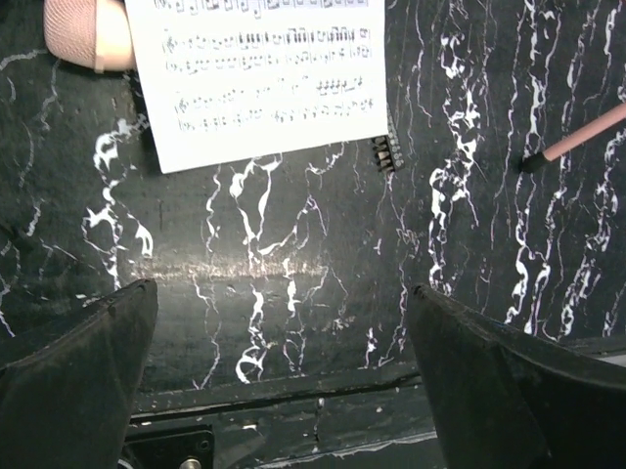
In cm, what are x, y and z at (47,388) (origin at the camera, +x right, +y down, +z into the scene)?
(-5.3, 3.0, 7.9)

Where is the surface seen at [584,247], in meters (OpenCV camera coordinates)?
(0.363, 0.018, 0.585)

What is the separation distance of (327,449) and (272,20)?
0.417 m

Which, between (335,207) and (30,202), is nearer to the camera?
(30,202)

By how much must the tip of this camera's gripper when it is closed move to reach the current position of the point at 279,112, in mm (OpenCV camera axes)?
(-15, -116, 186)

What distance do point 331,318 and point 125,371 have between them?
31.7cm

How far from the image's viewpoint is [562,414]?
0.069 meters

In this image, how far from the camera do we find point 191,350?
0.366m

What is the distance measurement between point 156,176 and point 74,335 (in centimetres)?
25.9

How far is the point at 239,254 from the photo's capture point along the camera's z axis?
14.61 inches

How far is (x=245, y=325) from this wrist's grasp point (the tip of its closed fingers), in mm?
250

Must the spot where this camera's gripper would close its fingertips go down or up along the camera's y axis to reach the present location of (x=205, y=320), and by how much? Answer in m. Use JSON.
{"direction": "down", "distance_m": 0.057}

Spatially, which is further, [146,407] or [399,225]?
[399,225]

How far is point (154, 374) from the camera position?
354 millimetres

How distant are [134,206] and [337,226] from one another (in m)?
0.186

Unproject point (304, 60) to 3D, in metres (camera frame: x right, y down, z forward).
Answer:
(-0.007, -0.138, 0.336)

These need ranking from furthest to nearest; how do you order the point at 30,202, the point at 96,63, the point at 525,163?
the point at 525,163
the point at 30,202
the point at 96,63

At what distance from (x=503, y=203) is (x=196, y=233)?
355mm

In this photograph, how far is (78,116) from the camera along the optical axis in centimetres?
29.9

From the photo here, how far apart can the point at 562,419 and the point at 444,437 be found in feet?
0.182

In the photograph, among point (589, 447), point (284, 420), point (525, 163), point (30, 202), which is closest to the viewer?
point (589, 447)

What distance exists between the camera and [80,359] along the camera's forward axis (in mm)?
92

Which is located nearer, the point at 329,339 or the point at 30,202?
the point at 30,202

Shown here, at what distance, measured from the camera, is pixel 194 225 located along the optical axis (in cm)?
35.0

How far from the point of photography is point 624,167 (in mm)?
595

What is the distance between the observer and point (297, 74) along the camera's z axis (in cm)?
33.6

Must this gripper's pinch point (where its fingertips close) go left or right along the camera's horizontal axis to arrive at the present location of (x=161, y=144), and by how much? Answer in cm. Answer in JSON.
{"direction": "left", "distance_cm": 9.2}
